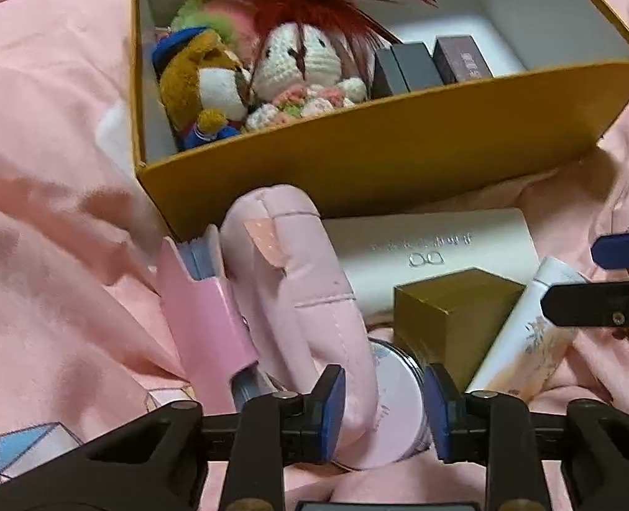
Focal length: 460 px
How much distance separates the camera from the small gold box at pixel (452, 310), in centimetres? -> 20.2
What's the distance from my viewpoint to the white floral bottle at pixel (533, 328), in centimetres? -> 20.1
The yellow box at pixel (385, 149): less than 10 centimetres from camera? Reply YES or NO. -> NO
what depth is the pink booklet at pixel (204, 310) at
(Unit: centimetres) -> 20.4
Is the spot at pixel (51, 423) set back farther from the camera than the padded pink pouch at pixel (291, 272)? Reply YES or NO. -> NO
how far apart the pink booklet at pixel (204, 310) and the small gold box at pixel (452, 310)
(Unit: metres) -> 0.112
